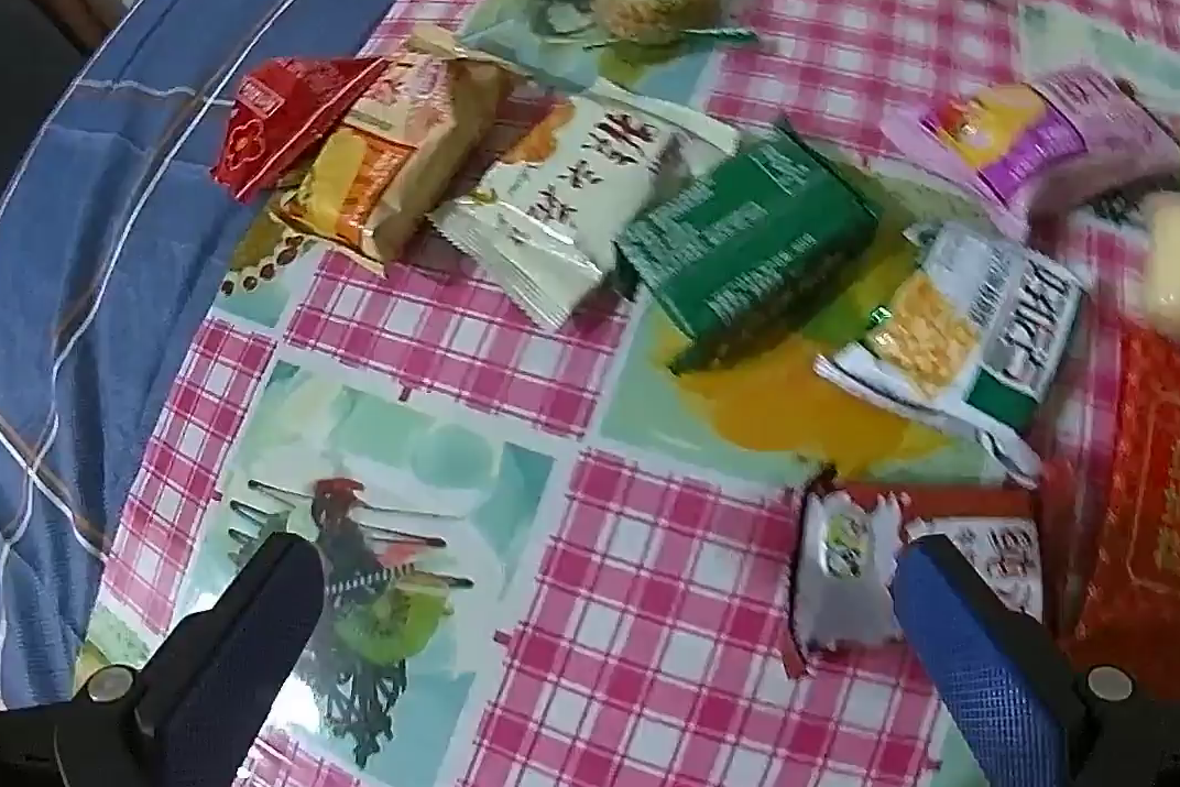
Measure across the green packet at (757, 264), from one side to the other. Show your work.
Real size ≈ 5.3 cm
Edges: (700, 178), (796, 323)
Size in the image = √((796 − 700)² + (323 − 178)²) = 174 px
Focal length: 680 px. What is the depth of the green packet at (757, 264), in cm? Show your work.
Depth = focal length × real size / size in the image = 680 × 5.3 / 174 = 20.7 cm
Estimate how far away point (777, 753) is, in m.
0.152
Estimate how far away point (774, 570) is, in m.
0.172
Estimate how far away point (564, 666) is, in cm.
17.3
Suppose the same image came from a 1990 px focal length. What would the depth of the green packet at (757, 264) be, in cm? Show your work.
Depth = focal length × real size / size in the image = 1990 × 5.3 / 174 = 60.6 cm
